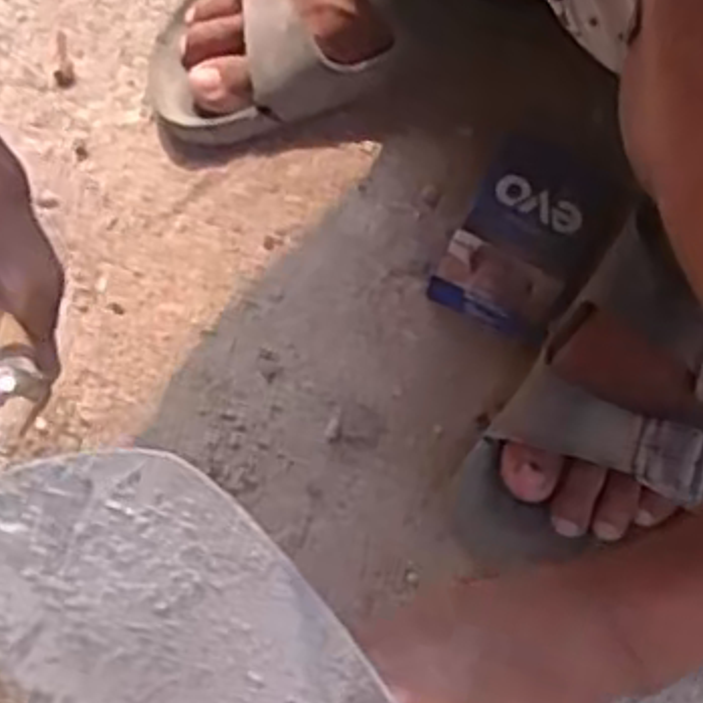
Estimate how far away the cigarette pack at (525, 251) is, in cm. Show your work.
Edges: (580, 149), (480, 321)
Real span ≈ 9.9 cm
Span in the image = √((580 − 480)² + (321 − 149)²) = 199 px
Focal length ≈ 1160 px
Depth = focal length × real span ÷ span in the image = 1160 × 9.9 ÷ 199 = 57.7 cm
